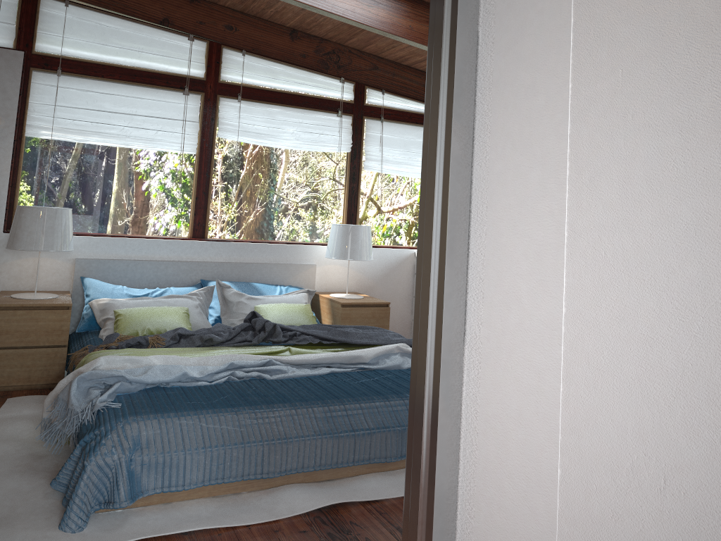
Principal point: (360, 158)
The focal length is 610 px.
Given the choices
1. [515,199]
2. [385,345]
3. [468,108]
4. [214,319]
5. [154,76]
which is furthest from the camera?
[154,76]

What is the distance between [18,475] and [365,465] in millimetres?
1436

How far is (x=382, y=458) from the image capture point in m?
2.76

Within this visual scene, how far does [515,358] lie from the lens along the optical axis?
0.96 metres

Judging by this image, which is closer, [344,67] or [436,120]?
[436,120]

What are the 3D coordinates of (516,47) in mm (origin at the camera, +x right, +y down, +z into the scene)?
(263, -188, 1035)

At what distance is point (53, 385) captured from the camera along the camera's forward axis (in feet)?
12.4

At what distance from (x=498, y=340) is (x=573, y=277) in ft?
0.64

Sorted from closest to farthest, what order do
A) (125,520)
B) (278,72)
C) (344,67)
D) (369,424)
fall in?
(125,520)
(369,424)
(278,72)
(344,67)

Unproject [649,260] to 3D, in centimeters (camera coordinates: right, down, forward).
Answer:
(36, 13, 77)

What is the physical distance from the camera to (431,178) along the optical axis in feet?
3.68

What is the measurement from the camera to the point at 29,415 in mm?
3254

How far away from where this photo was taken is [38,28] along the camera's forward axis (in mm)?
4512

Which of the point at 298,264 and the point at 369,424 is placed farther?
the point at 298,264

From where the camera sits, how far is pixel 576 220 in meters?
0.88

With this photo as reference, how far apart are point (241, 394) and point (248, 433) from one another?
32 cm

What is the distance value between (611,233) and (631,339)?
137 mm

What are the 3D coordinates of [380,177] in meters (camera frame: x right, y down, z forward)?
(0.19, 0.18, 5.76)

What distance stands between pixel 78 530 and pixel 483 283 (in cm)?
193

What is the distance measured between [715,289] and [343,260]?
4791 mm

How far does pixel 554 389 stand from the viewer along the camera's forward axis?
885 millimetres

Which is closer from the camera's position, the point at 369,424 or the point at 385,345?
the point at 369,424

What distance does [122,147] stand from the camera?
187 inches
